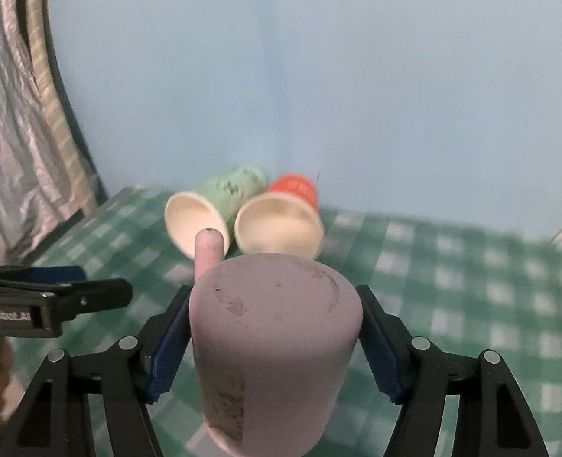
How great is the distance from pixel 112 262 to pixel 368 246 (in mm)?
334

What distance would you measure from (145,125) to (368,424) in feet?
1.703

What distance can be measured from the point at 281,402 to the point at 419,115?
30.0 cm

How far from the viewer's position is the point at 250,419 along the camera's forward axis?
0.269ft

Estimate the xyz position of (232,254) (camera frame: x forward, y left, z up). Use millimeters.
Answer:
(314, 57, -31)

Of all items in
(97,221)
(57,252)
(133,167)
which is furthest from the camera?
(133,167)

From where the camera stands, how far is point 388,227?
12.79 inches

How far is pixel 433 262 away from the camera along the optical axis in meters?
0.267

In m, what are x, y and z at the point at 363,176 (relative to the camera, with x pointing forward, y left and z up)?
(0.327, -0.105, 0.066)

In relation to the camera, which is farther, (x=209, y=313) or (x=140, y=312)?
(x=140, y=312)

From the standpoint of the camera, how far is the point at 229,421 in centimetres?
8.7

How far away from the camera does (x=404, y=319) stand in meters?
0.216

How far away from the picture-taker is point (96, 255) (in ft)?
1.077

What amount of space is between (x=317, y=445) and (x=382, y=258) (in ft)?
0.672

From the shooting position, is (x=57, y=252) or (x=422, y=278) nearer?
(x=422, y=278)

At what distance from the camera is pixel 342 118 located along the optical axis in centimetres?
29.3

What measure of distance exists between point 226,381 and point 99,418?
188mm

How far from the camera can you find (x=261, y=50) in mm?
273

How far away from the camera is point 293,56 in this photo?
0.871 feet

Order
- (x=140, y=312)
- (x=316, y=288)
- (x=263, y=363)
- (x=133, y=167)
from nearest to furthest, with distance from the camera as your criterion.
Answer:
(x=263, y=363) < (x=316, y=288) < (x=140, y=312) < (x=133, y=167)

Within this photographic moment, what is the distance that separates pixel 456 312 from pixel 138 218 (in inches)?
18.08

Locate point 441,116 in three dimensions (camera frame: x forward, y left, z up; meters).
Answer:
(0.243, -0.181, 0.124)

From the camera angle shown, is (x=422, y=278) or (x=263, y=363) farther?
(x=422, y=278)
